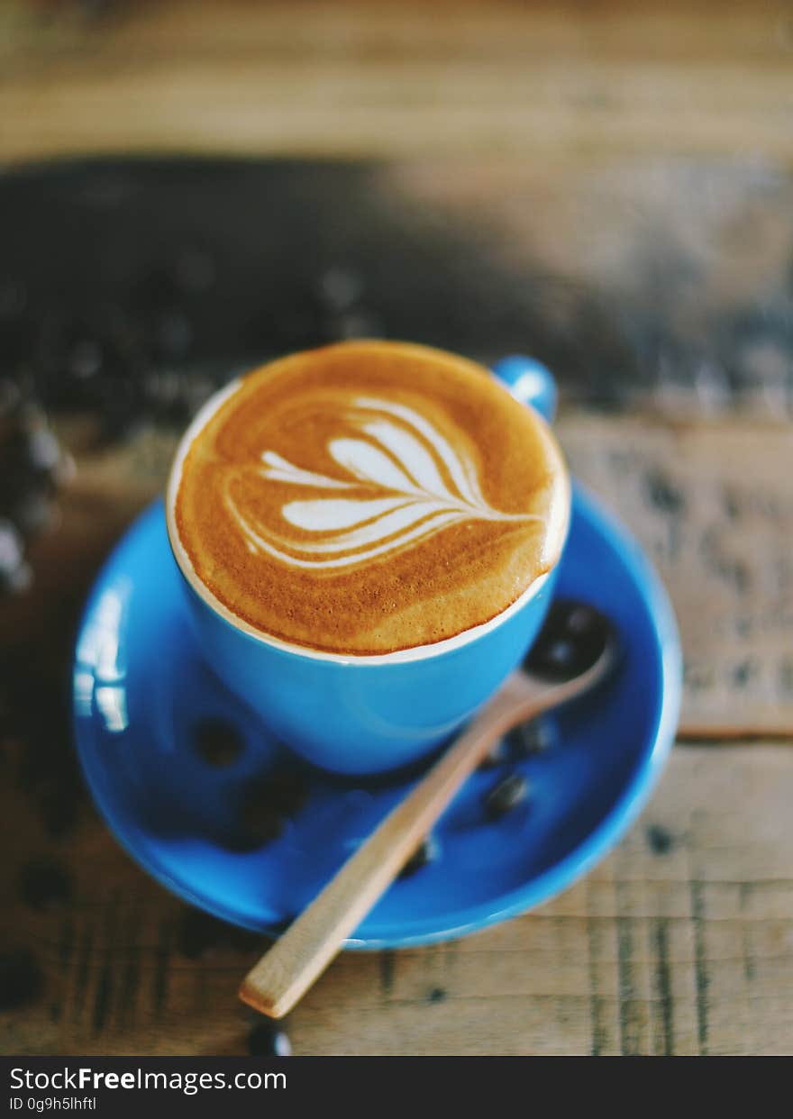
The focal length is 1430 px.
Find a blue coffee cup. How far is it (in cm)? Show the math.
Pixel: (368, 686)
Opposite edges: (247, 703), (566, 522)
Span in pixels = √((566 - 247)² + (703 - 522)²) = 367 px
Real span ≈ 8.3 cm
Depth = focal length · real span / span in pixels = 1430 · 8.3 / 367 = 32.3 cm
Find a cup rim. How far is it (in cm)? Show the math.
Pixel: (293, 647)
Opposite edges: (166, 503), (474, 641)
Span in pixels = √((474 - 166)² + (641 - 503)²) = 338 px
Real span ≈ 7.3 cm
Depth = focal length · real span / span in pixels = 1430 · 7.3 / 338 = 30.9 cm
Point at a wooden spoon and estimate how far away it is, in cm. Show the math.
Pixel: (417, 814)
Opposite edges: (250, 1005), (598, 615)
Span in pixels = √((598 - 250)² + (1005 - 615)²) = 523 px
Real span ≈ 12.3 cm
Depth = focal length · real span / span in pixels = 1430 · 12.3 / 523 = 33.6 cm
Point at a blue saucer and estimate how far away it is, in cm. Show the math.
Pixel: (338, 814)
Opposite edges: (83, 757), (660, 761)
Span in pixels = √((660 - 83)² + (761 - 757)²) = 577 px
Real span ≈ 14.2 cm
Depth = focal length · real span / span in pixels = 1430 · 14.2 / 577 = 35.2 cm
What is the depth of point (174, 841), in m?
0.333
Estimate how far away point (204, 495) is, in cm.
32.4
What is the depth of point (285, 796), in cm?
35.2
